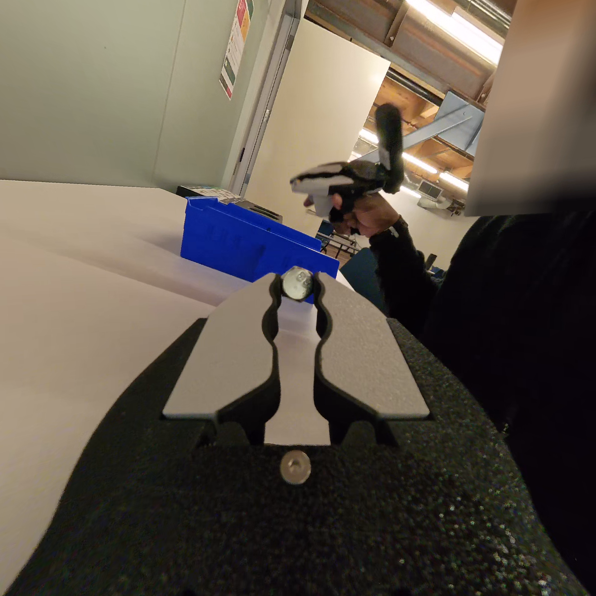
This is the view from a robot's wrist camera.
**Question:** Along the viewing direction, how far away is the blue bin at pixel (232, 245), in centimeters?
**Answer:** Approx. 43.1 cm

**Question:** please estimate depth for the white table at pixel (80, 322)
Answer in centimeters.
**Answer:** Approx. 21.7 cm

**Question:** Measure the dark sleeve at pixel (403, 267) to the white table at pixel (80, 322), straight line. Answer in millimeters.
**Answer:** Approx. 473 mm

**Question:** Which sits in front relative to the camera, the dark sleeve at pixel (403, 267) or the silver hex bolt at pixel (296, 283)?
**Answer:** The silver hex bolt

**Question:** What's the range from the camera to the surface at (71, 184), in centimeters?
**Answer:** Approx. 56.2 cm

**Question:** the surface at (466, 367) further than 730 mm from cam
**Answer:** No

